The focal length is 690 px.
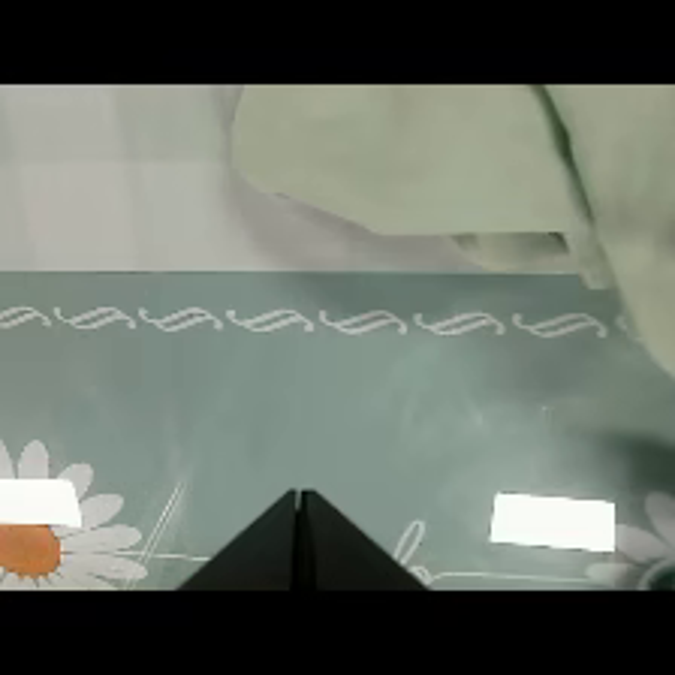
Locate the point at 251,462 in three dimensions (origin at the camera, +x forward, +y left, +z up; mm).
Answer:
(306, 18, -39)

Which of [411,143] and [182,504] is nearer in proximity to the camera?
[411,143]

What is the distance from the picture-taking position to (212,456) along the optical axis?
0.308m

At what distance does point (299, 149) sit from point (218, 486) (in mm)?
154

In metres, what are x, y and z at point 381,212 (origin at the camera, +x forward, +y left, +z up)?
(0.244, -0.031, 0.058)

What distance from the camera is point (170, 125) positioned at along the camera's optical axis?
247 mm

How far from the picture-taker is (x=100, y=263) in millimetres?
274

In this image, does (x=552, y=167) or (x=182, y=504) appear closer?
(x=552, y=167)

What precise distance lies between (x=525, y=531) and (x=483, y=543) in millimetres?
19

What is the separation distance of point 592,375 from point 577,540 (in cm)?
7.9

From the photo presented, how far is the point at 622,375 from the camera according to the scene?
10.43 inches

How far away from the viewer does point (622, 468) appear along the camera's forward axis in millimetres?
281

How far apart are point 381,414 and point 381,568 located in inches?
5.86

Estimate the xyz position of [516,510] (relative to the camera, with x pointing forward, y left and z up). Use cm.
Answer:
(29.8, -9.6, -5.9)

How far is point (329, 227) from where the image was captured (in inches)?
10.06

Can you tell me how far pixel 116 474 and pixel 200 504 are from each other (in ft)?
0.136

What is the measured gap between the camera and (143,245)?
268mm

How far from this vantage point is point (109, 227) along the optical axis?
266mm

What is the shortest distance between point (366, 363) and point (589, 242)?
92mm

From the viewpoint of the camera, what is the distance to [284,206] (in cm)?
25.5
